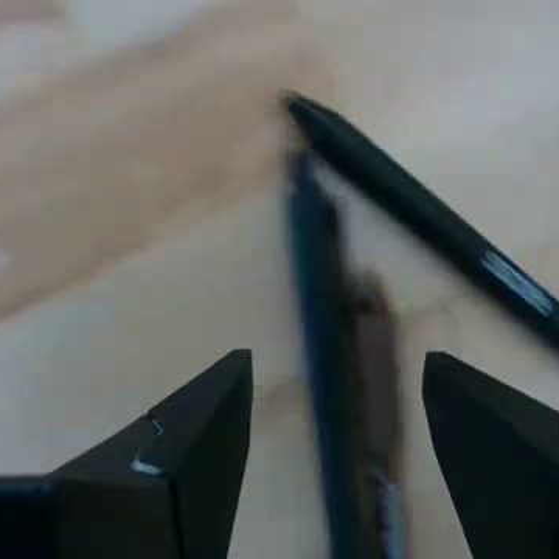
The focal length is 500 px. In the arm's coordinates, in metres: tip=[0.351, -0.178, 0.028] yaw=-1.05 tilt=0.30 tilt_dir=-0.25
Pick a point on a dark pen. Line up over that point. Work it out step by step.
Dark pen: at (328, 357)
Spot straight below the gripper: (322, 356)
Offset right in the picture ≈ 0.001 m
Offset up in the picture ≈ 0.000 m
Picture right, in the arm's axes = (cos(yaw), sin(yaw)) = (cos(-1.05), sin(-1.05)) = (0.498, -0.867)
Picture up, in the arm's axes = (-sin(yaw), cos(yaw)) = (0.867, 0.498)
Move = offset right × picture right + offset up × picture up = 0.001 × (0.498, -0.867) + 0.000 × (0.867, 0.498) = (0.000, -0.001) m
New position = tip + move = (0.351, -0.178) + (0.000, -0.001) = (0.351, -0.179) m
Length of the move = √(0.000² + (-0.001)²) = 0.001 m
Lined up before moving (within 0.02 m)? 0.001 < 0.02, so yes
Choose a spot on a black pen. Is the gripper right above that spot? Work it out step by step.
Black pen: at (475, 266)
Spot straight below the gripper: (322, 356)
Offset right in the picture ≈ 0.037 m
Offset up in the picture ≈ 0.021 m
Picture right, in the arm's axes = (cos(yaw), sin(yaw)) = (cos(-1.05), sin(-1.05)) = (0.498, -0.867)
Picture up, in the arm's axes = (-sin(yaw), cos(yaw)) = (0.867, 0.498)
Move = offset right × picture right + offset up × picture up = 0.037 × (0.498, -0.867) + 0.021 × (0.867, 0.498) = (0.037, -0.022) m
New position = tip + move = (0.351, -0.178) + (0.037, -0.022) = (0.388, -0.200) m
Length of the move = √(0.037² + (-0.022)²) = 0.043 m
Lined up (within 0.02 m)? 0.043 ≥ 0.02, so no
